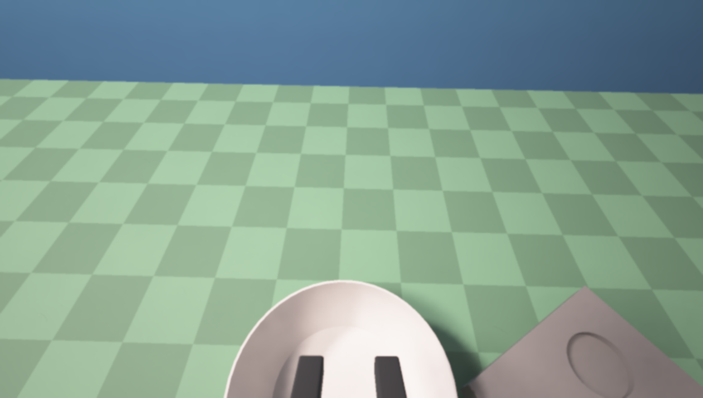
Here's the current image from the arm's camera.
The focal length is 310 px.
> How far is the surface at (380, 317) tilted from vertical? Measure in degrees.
25
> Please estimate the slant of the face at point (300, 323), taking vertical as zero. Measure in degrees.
27
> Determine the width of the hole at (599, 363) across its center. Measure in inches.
1.5
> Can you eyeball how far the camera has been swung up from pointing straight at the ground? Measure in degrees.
40
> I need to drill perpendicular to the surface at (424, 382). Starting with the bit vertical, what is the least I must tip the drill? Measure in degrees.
62
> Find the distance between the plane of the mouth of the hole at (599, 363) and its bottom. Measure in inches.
0.2
